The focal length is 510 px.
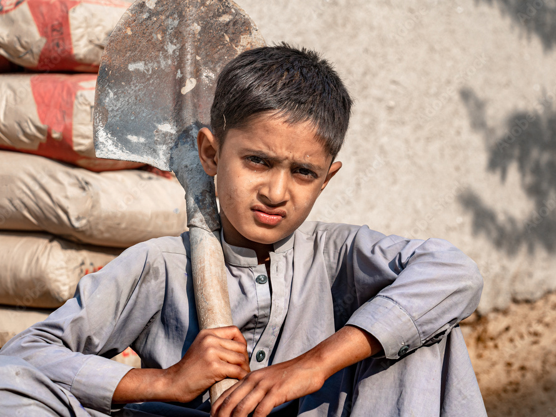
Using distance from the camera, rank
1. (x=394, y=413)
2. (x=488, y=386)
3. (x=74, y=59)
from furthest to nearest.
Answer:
1. (x=488, y=386)
2. (x=74, y=59)
3. (x=394, y=413)

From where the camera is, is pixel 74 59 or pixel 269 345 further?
pixel 74 59

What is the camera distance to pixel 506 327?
351 centimetres

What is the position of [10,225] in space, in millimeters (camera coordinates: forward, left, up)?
(2301, 1194, -76)

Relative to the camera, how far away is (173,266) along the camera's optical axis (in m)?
1.43

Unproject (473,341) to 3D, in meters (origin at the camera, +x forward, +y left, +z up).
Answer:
(3.43, -1.31, -0.89)

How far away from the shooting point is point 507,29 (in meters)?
3.56

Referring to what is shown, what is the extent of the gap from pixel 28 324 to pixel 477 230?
279 centimetres

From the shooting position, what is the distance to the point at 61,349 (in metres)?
1.19

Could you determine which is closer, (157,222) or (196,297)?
(196,297)

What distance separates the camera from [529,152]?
373cm

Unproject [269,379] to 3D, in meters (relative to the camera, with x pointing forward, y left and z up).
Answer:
(1.07, 0.02, -0.36)

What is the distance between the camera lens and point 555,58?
12.5ft

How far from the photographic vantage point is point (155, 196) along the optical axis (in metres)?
2.42

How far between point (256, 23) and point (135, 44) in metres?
1.33

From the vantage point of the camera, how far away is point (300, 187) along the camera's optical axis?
4.35ft

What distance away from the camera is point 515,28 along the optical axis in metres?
3.59

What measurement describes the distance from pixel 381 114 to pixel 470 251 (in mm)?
1130

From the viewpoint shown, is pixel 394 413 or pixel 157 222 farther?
pixel 157 222

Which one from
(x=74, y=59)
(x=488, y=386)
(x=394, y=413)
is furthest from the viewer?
(x=488, y=386)

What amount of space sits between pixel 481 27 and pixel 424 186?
1167 mm

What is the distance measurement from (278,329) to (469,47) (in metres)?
2.77

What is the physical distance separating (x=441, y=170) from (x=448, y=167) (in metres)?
0.06
